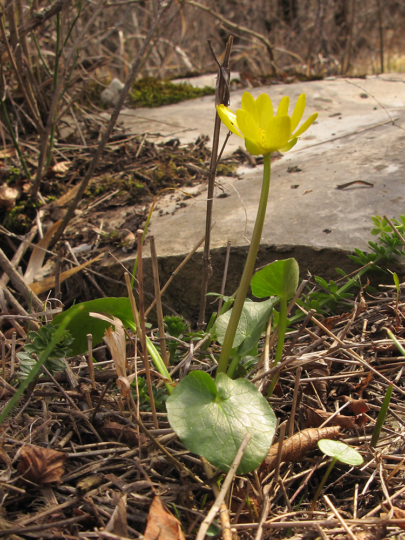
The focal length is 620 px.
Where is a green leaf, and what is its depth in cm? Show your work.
Position in the image: (222, 419)
Edges: (174, 390), (268, 447)
Size in the image = sqrt((268 - 174)**2 + (447 - 390)**2) = 110 px
Actual size ~ 3.6 cm
Distance from the camera = focal length * actual size / size in the image = 620 * 3.6 / 110 = 20.3 cm
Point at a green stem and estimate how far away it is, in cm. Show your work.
Position in the image: (245, 270)
Edges: (221, 372), (268, 154)
Size in the image = sqrt((268 - 221)**2 + (372 - 154)**2) = 223 px
Actual size ~ 8.0 cm
Distance from the camera = focal length * actual size / size in the image = 620 * 8.0 / 223 = 22.2 cm
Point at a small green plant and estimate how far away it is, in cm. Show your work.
Position in the image: (225, 394)
Edges: (217, 464), (266, 94)
Size in the image = sqrt((266 - 217)**2 + (464 - 94)**2) = 373 px
Actual size ~ 12.6 cm
Distance from the camera = focal length * actual size / size in the image = 620 * 12.6 / 373 = 20.9 cm
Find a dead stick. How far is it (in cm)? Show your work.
Position in the image: (213, 174)
Edges: (200, 327), (230, 38)
Size in the image = sqrt((230 - 200)**2 + (327 - 38)**2) = 291 px
Actual size ~ 12.8 cm
Distance from the camera = focal length * actual size / size in the image = 620 * 12.8 / 291 = 27.3 cm
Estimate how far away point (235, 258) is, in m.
0.345
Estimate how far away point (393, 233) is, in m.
0.308
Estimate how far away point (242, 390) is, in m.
0.213
